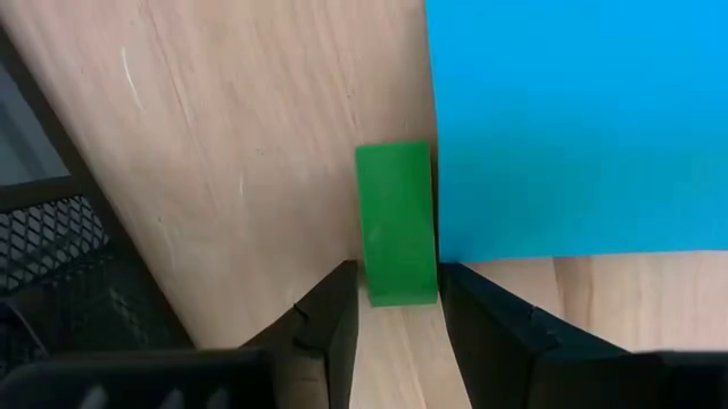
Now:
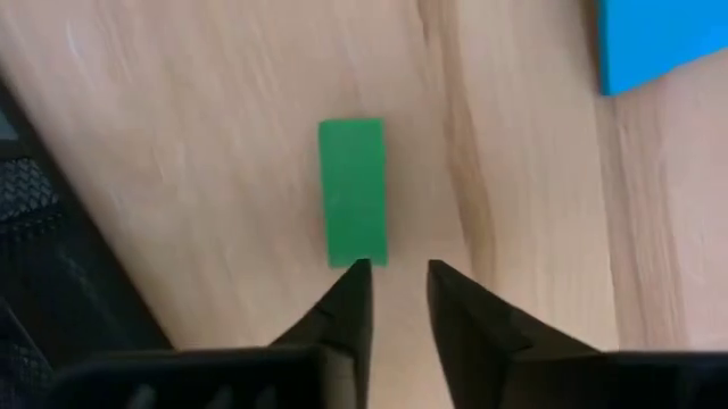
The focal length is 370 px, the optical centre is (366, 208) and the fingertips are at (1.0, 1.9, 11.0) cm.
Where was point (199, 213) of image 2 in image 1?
[255, 251]
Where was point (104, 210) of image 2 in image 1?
[156, 250]
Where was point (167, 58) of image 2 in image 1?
[228, 84]
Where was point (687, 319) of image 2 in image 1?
out of view
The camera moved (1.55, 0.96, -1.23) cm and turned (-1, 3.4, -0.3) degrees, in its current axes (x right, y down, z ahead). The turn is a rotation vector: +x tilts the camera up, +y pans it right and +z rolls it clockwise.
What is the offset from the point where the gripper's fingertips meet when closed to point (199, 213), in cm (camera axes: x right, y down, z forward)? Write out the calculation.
Match in image 1: (255, 251)
Lens distortion: small
Corrected for the turn = (255, 251) rotated by (1, -3.4, 0.3) degrees = (231, 245)
Shift in x = 231 - 199 = 32 px
Pixels from centre = 231 - 366 = -135 px
Depth = (focal length * move right - pixels from centre * move ahead) / shift = (370 * 1.55 - (-135) * (-1.23)) / 32 = (573.5 - 166.05) / 32 = 407.45 / 32 = 12.7 cm
Right of the camera = (x - centre x) * depth / focal length = (199 - 366) * 12.7 / 370 = -5.7 cm
Down from the camera = (y - centre y) * depth / focal length = (213 - 208) * 12.7 / 370 = 0.2 cm
From the fingertips = (right, down, depth) - fingertips = (-5.7, 0.2, 12.7) - (1.0, 1.9, 11.0) = (-6.7, -1.7, 1.7) cm
Would closing now pinch that exact spot? no
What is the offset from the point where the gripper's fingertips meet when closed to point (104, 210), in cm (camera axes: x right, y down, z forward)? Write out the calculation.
Match in image 1: (156, 250)
Lens distortion: small
Corrected for the turn = (156, 250) rotated by (1, -3.4, 0.3) degrees = (126, 244)
Shift in y = 244 - 210 = 34 px
Pixels from centre = 244 - 208 = 36 px
Depth = (focal length * move down - pixels from centre * move ahead) / shift = (370 * 0.96 - 36 * (-1.23)) / 34 = (355.2 - (-44.28)) / 34 = 399.48 / 34 = 11.7 cm
Right of the camera = (x - centre x) * depth / focal length = (104 - 366) * 11.7 / 370 = -8.3 cm
Down from the camera = (y - centre y) * depth / focal length = (210 - 208) * 11.7 / 370 = 0.1 cm
From the fingertips = (right, down, depth) - fingertips = (-8.3, 0.1, 11.7) - (1.0, 1.9, 11.0) = (-9.3, -1.8, 0.7) cm
Would closing now pinch that exact spot? no
